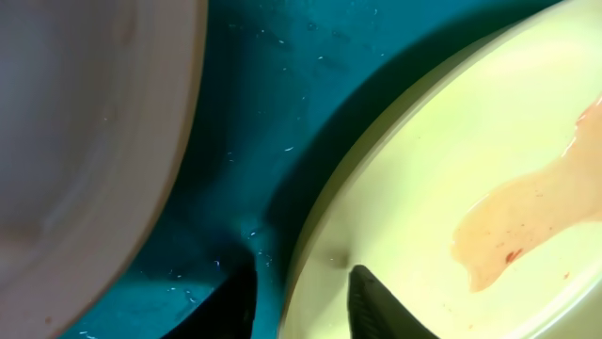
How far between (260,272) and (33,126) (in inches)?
2.70

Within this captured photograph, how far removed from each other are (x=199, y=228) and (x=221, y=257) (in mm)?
12

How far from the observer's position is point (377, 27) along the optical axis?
0.250 ft

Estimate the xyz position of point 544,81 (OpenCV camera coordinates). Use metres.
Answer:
(0.074, -0.027, 0.092)

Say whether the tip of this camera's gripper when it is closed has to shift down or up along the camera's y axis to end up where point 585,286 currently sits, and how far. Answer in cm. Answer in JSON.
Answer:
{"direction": "down", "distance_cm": 2.4}

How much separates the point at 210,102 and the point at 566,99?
0.111 metres

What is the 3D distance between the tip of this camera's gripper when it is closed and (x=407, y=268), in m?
0.042

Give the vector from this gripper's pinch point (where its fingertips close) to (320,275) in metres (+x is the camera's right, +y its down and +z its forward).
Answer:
(0.007, 0.000, 0.003)

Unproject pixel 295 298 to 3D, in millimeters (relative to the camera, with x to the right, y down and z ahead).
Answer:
(-2, 41, 98)

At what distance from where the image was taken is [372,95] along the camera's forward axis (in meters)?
0.083

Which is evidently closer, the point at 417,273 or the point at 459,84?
the point at 459,84

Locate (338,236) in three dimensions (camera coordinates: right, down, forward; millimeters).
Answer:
(11, 20, 95)

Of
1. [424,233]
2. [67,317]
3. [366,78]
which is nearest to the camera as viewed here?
[67,317]

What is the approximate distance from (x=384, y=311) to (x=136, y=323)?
76 millimetres

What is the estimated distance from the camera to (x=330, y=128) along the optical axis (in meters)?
0.084

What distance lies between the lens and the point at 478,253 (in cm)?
11.8

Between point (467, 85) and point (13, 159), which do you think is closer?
point (13, 159)

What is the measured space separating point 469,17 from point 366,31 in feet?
0.101

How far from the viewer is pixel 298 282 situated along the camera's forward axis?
96mm

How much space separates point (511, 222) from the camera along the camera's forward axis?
116mm

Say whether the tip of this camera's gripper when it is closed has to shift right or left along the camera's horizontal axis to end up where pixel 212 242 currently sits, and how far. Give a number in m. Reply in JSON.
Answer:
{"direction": "left", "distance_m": 0.025}

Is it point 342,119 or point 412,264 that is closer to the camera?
point 342,119

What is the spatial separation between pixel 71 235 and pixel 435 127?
0.312 feet

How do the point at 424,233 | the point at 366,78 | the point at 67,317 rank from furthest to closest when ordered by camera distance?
the point at 424,233 > the point at 366,78 > the point at 67,317

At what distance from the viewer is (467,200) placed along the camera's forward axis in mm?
105

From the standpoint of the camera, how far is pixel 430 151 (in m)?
0.092

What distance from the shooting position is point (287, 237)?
0.311 feet
